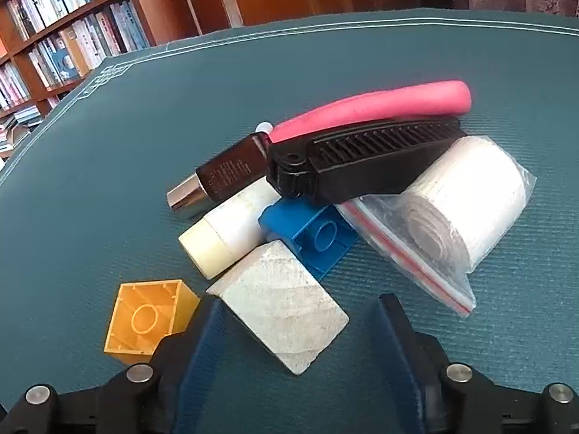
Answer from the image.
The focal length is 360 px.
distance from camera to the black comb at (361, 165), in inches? 5 in
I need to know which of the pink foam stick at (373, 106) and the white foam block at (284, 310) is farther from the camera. the pink foam stick
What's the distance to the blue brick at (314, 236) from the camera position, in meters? 0.13 m
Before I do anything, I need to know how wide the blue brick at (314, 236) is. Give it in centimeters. 2 cm
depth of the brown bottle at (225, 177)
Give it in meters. 0.17 m
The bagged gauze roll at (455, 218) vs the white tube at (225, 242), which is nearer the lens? the bagged gauze roll
